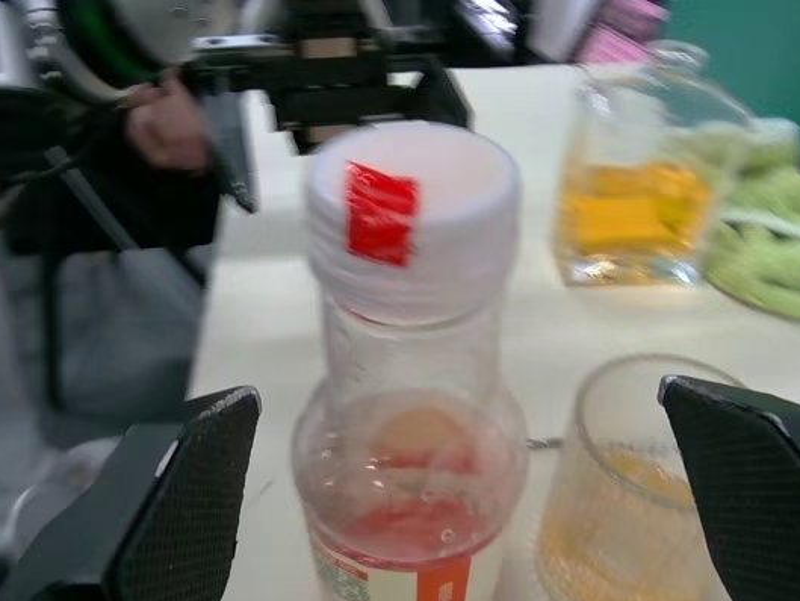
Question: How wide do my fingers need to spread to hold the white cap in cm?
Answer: About 3.5 cm

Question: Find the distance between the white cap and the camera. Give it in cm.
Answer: About 9.2 cm

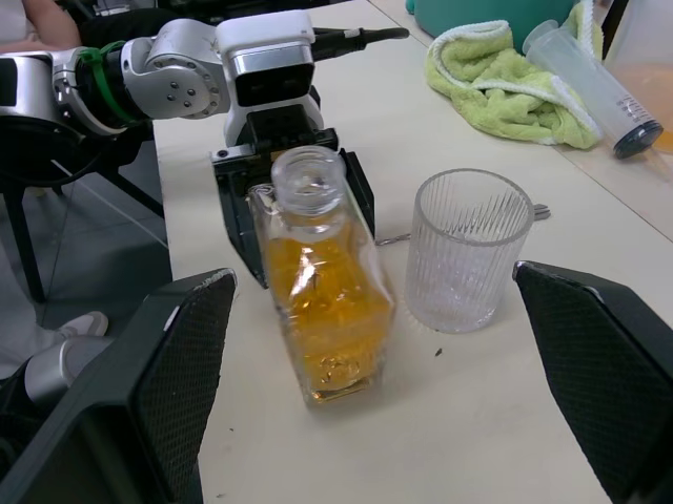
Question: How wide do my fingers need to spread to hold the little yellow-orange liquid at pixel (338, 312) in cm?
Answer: About 5.3 cm

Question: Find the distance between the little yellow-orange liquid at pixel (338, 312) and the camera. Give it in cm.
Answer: About 19.6 cm

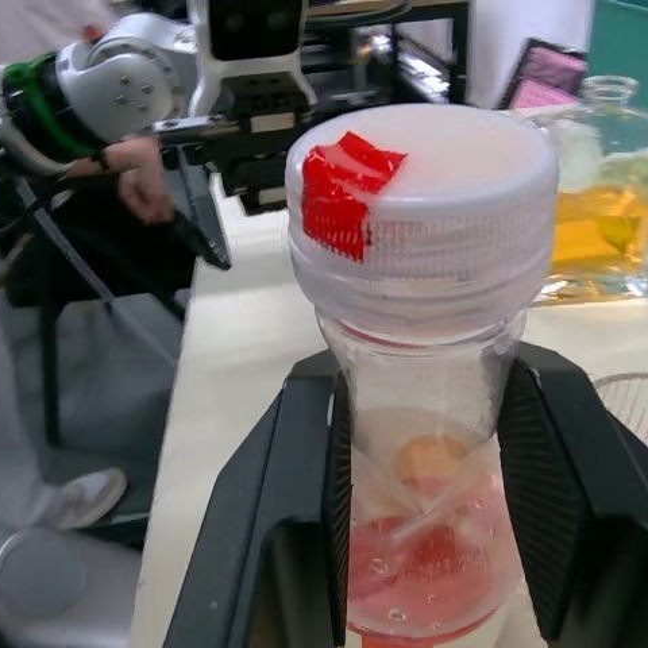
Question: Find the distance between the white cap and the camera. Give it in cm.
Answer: About 6.2 cm

